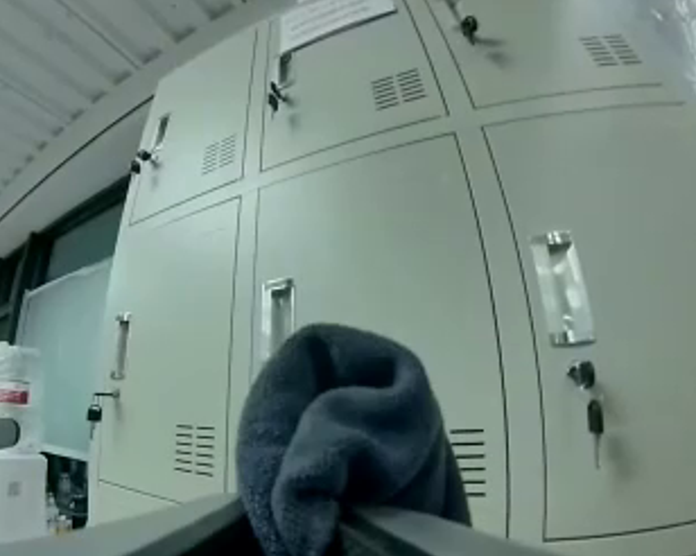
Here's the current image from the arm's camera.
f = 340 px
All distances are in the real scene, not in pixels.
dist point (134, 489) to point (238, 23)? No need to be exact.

Around 194 centimetres.

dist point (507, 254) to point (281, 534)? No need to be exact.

Around 32 centimetres.

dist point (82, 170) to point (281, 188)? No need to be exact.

Around 241 centimetres.

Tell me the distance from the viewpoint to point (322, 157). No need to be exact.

45 centimetres or so.

